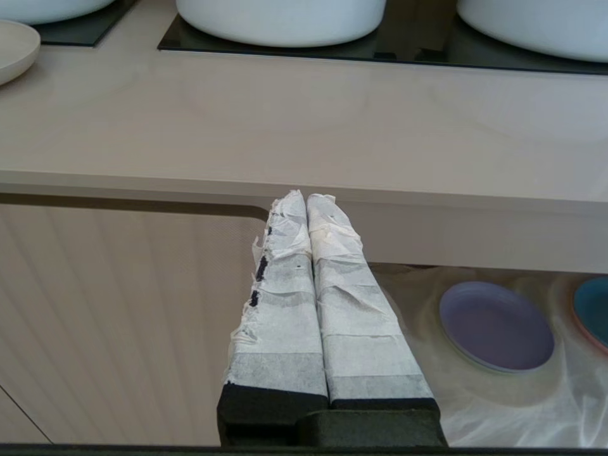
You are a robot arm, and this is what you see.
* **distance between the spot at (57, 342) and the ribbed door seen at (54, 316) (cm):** 6
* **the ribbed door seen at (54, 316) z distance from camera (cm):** 45
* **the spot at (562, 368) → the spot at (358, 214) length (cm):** 58
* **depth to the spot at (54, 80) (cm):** 44
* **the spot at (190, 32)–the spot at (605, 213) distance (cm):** 52
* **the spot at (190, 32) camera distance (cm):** 56
